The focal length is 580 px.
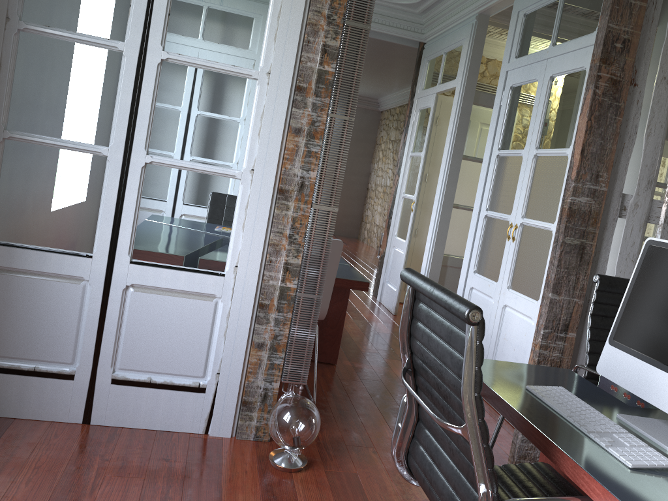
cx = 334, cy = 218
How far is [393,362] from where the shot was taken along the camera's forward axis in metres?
4.13

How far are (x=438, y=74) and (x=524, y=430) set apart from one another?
4616 mm

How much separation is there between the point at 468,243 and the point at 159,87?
2628 millimetres

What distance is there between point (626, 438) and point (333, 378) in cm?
238

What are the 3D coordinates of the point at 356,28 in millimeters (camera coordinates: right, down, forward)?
(96, -813, 2473)

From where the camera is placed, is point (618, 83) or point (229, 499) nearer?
point (229, 499)

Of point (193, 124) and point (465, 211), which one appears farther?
point (465, 211)

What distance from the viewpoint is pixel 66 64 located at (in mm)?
2325

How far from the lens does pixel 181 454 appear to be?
237 centimetres

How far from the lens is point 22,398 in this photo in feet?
7.92

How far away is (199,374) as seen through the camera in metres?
2.55

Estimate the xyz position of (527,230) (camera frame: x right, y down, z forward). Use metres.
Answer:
(1.18, 0.08, 3.53)

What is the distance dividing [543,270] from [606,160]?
2.76 feet

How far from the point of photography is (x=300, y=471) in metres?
2.40

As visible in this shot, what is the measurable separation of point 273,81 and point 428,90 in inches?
138

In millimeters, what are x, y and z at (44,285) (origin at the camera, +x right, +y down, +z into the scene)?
(-1202, 278, 2394)

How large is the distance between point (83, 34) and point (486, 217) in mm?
2832

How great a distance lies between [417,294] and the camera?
1.51 m

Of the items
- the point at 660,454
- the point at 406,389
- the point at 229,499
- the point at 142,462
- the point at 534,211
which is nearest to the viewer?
the point at 660,454

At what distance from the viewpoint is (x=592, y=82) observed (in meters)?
2.64

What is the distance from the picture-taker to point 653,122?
274cm

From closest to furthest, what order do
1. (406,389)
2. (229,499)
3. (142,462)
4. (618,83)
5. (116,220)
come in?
(406,389) < (229,499) < (142,462) < (116,220) < (618,83)

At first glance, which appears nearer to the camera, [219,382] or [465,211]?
[219,382]
